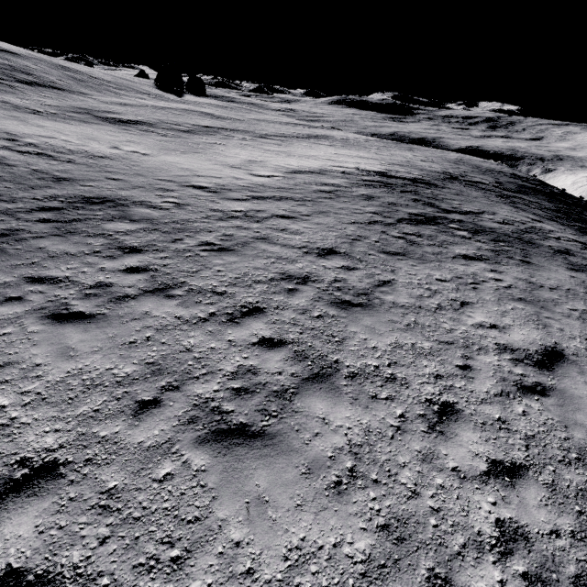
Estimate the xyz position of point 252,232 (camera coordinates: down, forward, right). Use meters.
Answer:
(-2.10, 10.11, -1.41)

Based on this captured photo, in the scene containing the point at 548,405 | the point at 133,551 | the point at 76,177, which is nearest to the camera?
the point at 133,551

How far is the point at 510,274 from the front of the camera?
34.1 ft

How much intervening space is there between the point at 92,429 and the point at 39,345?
217 cm

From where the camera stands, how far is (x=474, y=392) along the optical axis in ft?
17.7

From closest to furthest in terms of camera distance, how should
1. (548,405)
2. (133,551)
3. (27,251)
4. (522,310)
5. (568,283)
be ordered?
(133,551), (548,405), (27,251), (522,310), (568,283)

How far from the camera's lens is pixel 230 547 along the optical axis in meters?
3.14

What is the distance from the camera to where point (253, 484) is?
3.66 metres

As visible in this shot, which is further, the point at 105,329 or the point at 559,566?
the point at 105,329

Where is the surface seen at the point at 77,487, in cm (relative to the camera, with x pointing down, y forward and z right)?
(225, 341, -251)

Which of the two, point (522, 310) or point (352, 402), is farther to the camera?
point (522, 310)

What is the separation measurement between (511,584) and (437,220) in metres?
14.2

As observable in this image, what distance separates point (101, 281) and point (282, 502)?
6059mm

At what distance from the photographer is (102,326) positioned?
5.58m

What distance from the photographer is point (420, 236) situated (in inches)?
481

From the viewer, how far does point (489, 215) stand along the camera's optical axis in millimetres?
17906

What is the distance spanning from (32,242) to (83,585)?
8.08 metres

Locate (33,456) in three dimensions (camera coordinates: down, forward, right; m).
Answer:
(2.00, 3.61, -3.20)

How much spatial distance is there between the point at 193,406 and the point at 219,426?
519mm

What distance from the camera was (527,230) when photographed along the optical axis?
16.7 meters

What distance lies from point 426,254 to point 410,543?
9213 mm

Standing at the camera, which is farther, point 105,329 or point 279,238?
point 279,238

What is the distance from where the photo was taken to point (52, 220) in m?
8.90
